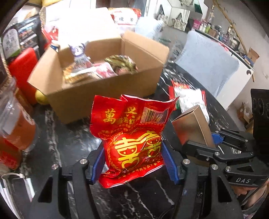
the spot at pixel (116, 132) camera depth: 3.8 inches
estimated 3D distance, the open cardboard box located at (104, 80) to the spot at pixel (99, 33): 11.0 inches
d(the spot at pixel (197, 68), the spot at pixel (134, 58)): 21.2 inches
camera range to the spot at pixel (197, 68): 22.3 inches
